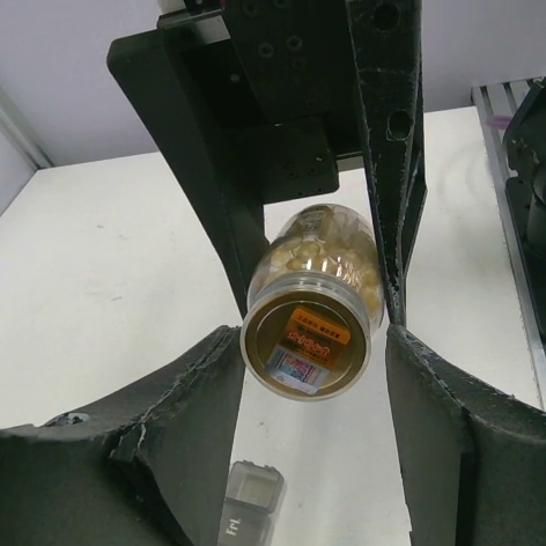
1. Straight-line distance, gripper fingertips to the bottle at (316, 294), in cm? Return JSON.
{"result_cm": 2.4}
